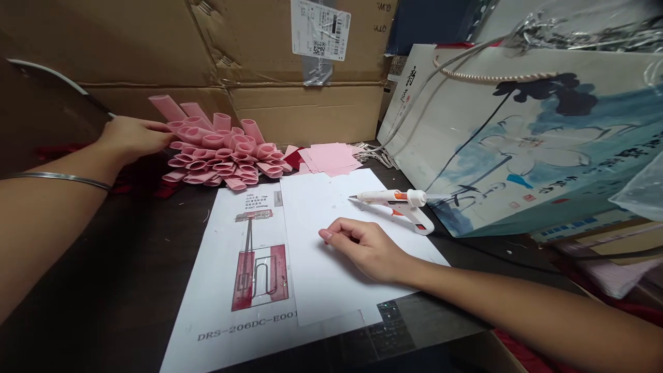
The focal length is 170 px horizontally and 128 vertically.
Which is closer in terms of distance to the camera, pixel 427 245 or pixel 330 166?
pixel 427 245

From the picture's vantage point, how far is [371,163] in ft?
1.347

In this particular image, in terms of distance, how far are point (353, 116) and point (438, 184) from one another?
0.305 metres

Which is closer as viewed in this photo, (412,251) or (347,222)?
(347,222)

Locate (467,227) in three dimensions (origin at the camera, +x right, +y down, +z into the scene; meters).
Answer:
(0.197, 0.076, 0.239)

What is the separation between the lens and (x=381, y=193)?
0.822 ft

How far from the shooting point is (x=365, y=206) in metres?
0.305

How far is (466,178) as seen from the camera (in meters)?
0.234

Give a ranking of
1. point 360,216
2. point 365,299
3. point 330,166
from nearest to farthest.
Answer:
point 365,299, point 360,216, point 330,166

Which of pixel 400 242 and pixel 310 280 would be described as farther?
pixel 400 242

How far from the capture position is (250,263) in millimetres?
221

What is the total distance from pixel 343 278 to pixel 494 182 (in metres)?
0.243

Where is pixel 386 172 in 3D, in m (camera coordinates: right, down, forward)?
(0.130, -0.047, 0.389)

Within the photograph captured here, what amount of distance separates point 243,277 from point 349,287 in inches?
5.20

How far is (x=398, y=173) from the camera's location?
38.9cm

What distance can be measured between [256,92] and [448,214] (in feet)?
1.451

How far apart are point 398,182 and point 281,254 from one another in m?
0.291

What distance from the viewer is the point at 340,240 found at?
0.619ft

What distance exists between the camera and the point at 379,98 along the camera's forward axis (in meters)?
0.427

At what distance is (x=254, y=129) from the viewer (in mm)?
320

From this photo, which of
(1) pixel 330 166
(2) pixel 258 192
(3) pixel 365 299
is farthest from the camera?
(1) pixel 330 166

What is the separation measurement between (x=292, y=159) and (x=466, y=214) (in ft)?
1.147

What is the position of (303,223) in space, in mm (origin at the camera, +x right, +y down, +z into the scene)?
(-46, 79, 273)
